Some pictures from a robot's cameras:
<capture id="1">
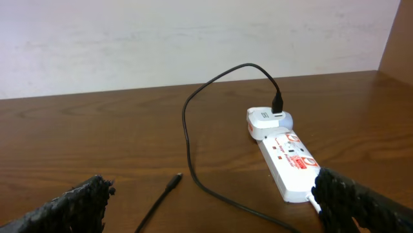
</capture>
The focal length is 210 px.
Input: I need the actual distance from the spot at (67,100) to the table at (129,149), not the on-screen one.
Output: The segment joining the spot at (67,100) and the table at (129,149) has a length of 32.4 centimetres.
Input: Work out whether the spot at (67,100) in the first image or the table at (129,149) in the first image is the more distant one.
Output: In terms of distance to the camera, between the spot at (67,100) in the first image and the table at (129,149) in the first image the larger belongs to the spot at (67,100) in the first image.
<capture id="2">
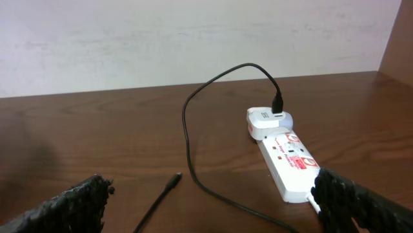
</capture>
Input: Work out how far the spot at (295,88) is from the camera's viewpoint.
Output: The depth of the spot at (295,88) is 55.7 centimetres.
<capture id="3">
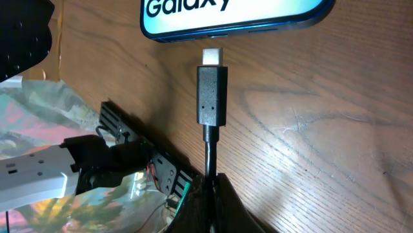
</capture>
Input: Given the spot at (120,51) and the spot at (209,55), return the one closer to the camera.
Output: For the spot at (120,51) versus the spot at (209,55), closer to the camera is the spot at (209,55).
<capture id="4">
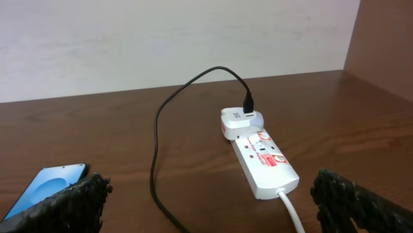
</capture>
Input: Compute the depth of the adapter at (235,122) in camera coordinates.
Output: The range from the camera to the adapter at (235,122) is 34.2 centimetres.
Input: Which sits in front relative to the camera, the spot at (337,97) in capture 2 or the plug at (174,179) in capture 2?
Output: Between the plug at (174,179) in capture 2 and the spot at (337,97) in capture 2, the nearer to the camera turns out to be the plug at (174,179) in capture 2.
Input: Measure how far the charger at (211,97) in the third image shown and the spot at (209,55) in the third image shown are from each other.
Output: The spot at (209,55) in the third image shown lies at a distance from the charger at (211,97) in the third image shown of about 1.7 centimetres.
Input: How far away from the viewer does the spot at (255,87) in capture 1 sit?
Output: Relative to the camera, the spot at (255,87) in capture 1 sits at a depth of 57.1 centimetres.
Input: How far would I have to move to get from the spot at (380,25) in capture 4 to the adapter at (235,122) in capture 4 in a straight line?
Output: The real-world distance between the spot at (380,25) in capture 4 and the adapter at (235,122) in capture 4 is approximately 50.3 centimetres.
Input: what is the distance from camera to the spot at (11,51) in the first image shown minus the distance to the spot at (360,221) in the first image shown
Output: Taking the spot at (360,221) in the first image shown as the reference, the spot at (11,51) in the first image shown is farther away by 46.5 centimetres.
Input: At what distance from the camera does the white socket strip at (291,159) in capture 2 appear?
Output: Measured from the camera, the white socket strip at (291,159) in capture 2 is 30.3 centimetres away.
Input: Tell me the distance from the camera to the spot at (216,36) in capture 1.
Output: The spot at (216,36) in capture 1 sits 54.9 centimetres from the camera.
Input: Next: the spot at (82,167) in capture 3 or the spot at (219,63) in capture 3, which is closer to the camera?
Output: Looking at the spot at (82,167) in capture 3 and the spot at (219,63) in capture 3, the camera sits closer to the spot at (219,63) in capture 3.
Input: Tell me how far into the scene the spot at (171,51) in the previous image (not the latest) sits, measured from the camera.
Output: The spot at (171,51) in the previous image (not the latest) is at a depth of 39.1 centimetres.
